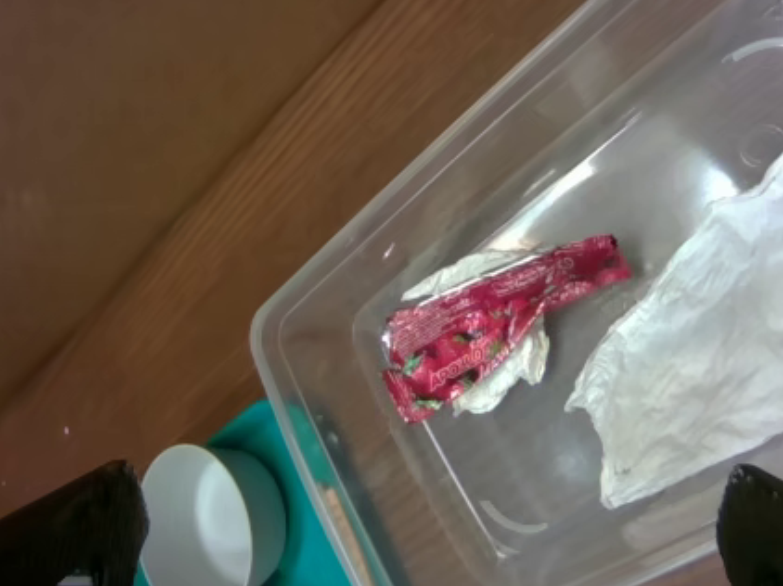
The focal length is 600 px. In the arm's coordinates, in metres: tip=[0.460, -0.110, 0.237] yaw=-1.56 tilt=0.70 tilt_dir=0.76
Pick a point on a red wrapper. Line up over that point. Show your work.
Red wrapper: at (453, 336)
Spot straight below the gripper: (662, 377)
Gap right in the picture ≈ -0.099 m
Gap up in the picture ≈ 0.017 m
Picture right, in the arm's axes = (cos(yaw), sin(yaw)) = (cos(-1.56), sin(-1.56)) = (0.011, -1.000)
Picture up, in the arm's axes = (-sin(yaw), cos(yaw)) = (1.000, 0.011)
Move = gap right × picture right + gap up × picture up = -0.099 × (0.011, -1.000) + 0.017 × (1.000, 0.011) = (0.016, 0.099) m
Target = tip + move = (0.460, -0.110) + (0.016, 0.099) = (0.476, -0.011) m
Distance to move = √(0.016² + 0.099²) = 0.100 m
Lined up before moving (within 0.02 m)? 0.100 ≥ 0.02, so no
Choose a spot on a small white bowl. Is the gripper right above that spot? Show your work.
Small white bowl: at (214, 546)
Spot straight below the gripper: (662, 377)
Gap right in the picture ≈ -0.328 m
Gap up in the picture ≈ -0.149 m
Picture right, in the arm's axes = (cos(yaw), sin(yaw)) = (cos(-1.56), sin(-1.56)) = (0.011, -1.000)
Picture up, in the arm's axes = (-sin(yaw), cos(yaw)) = (1.000, 0.011)
Move = gap right × picture right + gap up × picture up = -0.328 × (0.011, -1.000) + (-0.149) × (1.000, 0.011) = (-0.153, 0.326) m
Target = tip + move = (0.460, -0.110) + (-0.153, 0.326) = (0.307, 0.216) m
Distance to move = √((-0.153)² + 0.326²) = 0.360 m
Lined up (within 0.02 m)? 0.360 ≥ 0.02, so no
